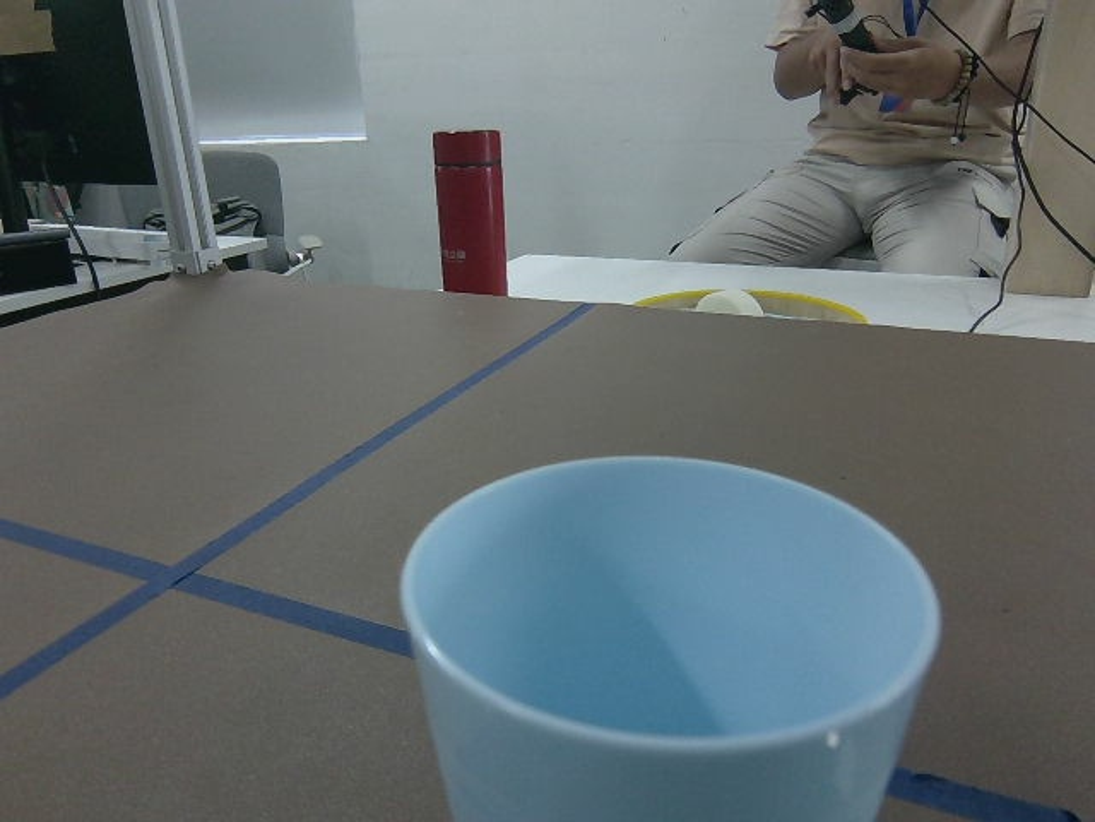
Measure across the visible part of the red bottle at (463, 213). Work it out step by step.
Real span: about 6.3 cm
Endpoints: (436, 215), (503, 212)
Apparent span = sqrt((503 - 436)^2 + (215 - 212)^2) = 67 px
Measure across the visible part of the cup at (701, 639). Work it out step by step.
Real span: about 7.0 cm
Endpoints: (409, 639), (938, 639)
Apparent span = 938 - 409 = 529 px
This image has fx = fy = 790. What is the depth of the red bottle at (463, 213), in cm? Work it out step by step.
Distance from the camera = focal length * real span / apparent span = 790 * 6.3 / 67 = 74.3 cm
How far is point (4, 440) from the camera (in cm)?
40.7
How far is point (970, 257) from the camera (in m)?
1.199
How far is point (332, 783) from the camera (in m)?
0.192
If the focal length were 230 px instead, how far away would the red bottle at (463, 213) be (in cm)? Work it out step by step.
Distance from the camera = focal length * real span / apparent span = 230 * 6.3 / 67 = 21.6 cm
